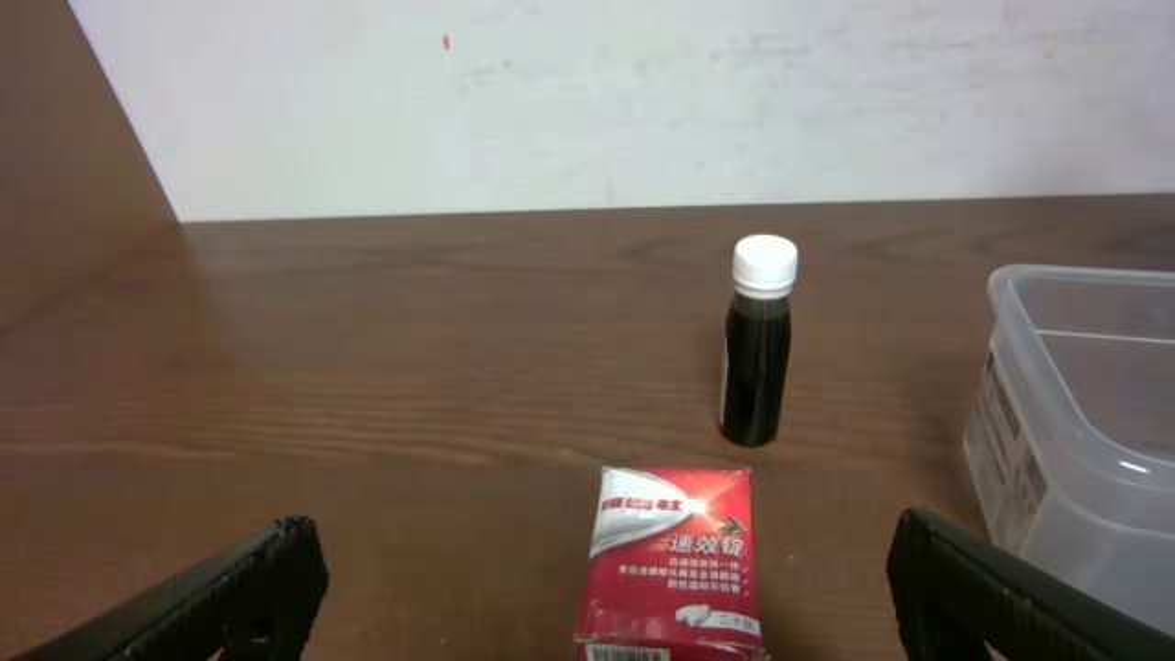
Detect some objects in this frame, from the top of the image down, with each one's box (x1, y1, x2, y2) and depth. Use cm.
- black bottle: [720, 235, 799, 446], 27.9 cm
- clear plastic container: [964, 266, 1175, 633], 19.4 cm
- red medicine box: [575, 468, 767, 661], 23.7 cm

